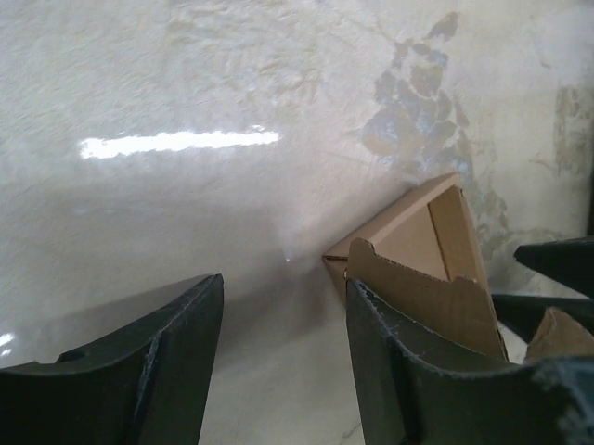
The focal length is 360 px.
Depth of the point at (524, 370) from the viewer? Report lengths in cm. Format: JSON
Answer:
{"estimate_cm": 3.7}
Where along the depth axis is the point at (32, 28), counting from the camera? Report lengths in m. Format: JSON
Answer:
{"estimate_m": 0.112}
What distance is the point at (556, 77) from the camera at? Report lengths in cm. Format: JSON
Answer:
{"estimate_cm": 30.6}
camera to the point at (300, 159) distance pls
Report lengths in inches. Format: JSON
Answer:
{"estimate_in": 6.7}
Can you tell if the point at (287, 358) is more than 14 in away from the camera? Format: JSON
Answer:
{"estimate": false}
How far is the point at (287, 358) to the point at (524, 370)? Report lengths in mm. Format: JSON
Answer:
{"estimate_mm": 148}
